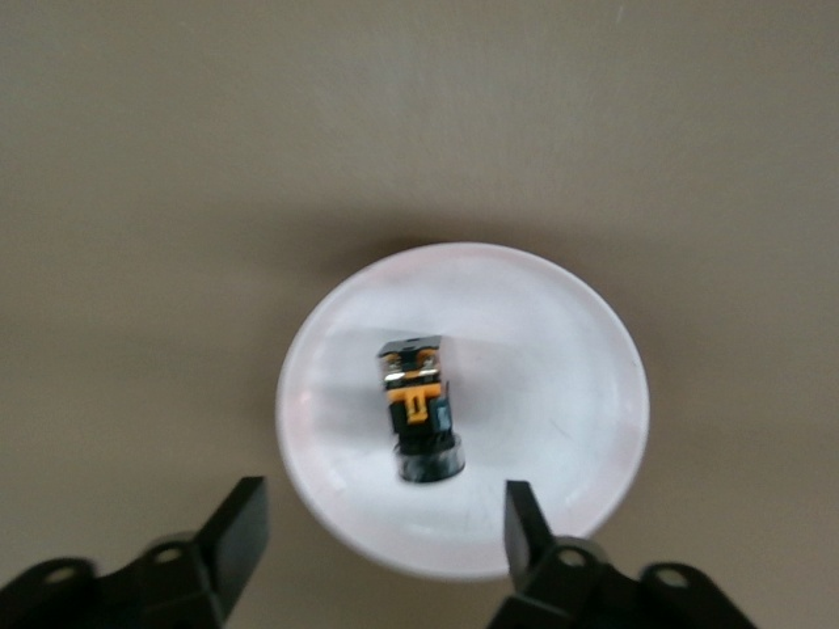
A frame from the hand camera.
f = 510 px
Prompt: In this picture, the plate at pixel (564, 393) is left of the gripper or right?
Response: Right!

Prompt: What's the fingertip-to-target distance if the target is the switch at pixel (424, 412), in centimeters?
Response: 7.2 centimeters in a straight line.

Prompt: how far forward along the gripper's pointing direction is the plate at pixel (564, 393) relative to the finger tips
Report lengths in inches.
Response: 3.9 inches.

